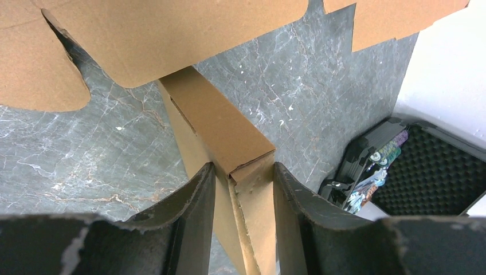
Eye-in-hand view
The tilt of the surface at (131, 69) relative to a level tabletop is 13 degrees.
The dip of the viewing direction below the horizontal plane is 37 degrees.
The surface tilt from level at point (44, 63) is 7 degrees.
